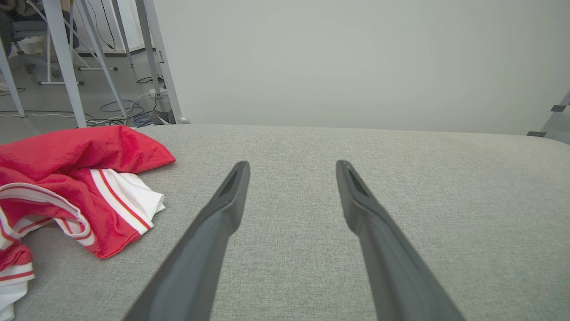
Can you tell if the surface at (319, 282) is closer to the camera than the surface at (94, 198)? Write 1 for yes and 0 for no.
1
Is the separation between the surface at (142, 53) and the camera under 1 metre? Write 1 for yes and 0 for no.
0
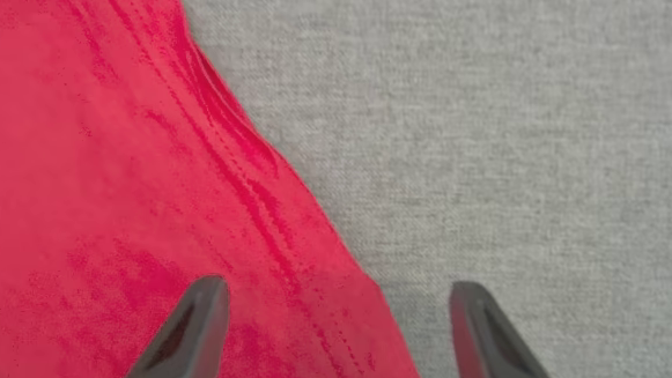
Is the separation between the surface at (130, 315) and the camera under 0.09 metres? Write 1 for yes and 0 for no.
0
